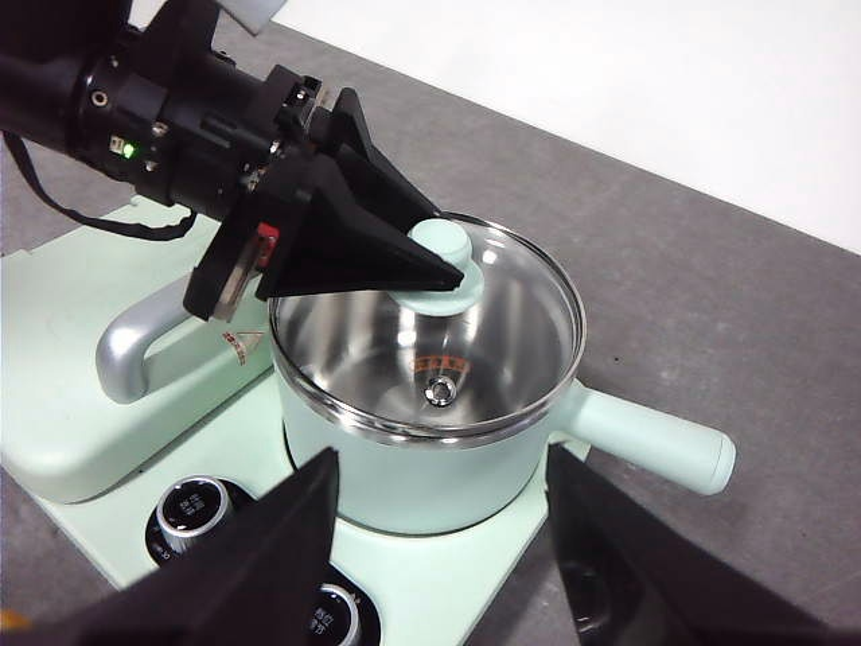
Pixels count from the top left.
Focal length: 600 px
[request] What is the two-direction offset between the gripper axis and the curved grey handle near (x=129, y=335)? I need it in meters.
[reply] The gripper should go 0.156 meters to the left and 0.045 meters down.
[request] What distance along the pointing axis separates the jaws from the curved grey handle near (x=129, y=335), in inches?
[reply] Estimated 7.0 inches.
